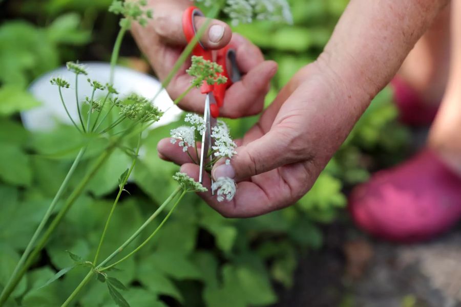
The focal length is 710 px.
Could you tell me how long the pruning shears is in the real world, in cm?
~15.5 cm.
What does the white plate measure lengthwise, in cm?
~18.8 cm.
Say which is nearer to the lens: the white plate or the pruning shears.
The pruning shears.
